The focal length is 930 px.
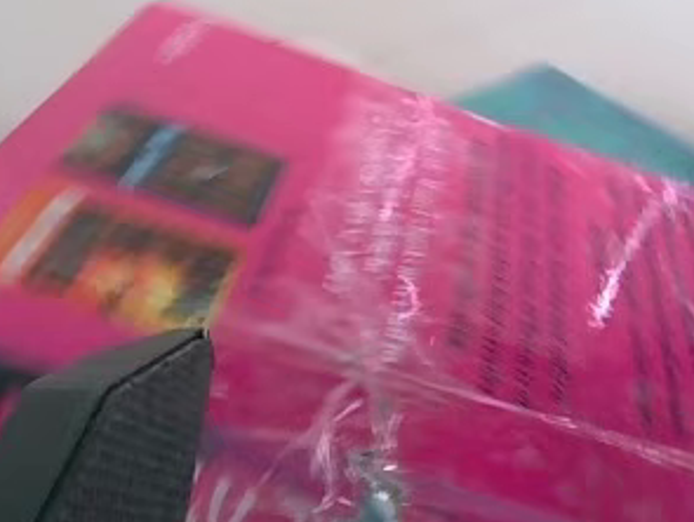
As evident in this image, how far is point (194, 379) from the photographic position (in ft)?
0.329

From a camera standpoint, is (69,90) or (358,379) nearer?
(358,379)

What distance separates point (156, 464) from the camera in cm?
8.7

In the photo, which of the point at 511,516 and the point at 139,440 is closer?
the point at 139,440

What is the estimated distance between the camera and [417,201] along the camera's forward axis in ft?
0.770

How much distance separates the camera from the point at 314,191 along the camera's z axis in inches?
8.93

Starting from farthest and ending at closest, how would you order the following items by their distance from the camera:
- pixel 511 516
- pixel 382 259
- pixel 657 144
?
pixel 657 144, pixel 382 259, pixel 511 516

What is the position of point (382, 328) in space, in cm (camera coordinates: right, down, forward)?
(0.8, 1.4, 19.1)

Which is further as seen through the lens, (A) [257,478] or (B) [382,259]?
(B) [382,259]

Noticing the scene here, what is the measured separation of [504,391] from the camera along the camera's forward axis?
0.184 m

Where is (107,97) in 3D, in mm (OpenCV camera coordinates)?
(-59, -41, 239)

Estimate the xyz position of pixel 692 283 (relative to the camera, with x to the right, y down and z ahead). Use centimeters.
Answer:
(9.1, 0.6, 23.6)

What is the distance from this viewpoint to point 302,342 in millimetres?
182

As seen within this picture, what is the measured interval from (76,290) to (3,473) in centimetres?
11.4

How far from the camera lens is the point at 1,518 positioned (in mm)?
66

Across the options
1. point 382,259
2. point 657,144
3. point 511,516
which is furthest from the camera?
point 657,144

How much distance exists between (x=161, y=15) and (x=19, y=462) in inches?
9.07

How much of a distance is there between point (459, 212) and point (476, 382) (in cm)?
6.3

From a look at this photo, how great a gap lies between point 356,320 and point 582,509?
59 mm

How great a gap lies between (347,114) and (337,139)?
1.6 centimetres

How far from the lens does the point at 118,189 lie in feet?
0.688

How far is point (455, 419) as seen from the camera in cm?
17.5

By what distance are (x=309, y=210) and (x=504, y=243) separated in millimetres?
49
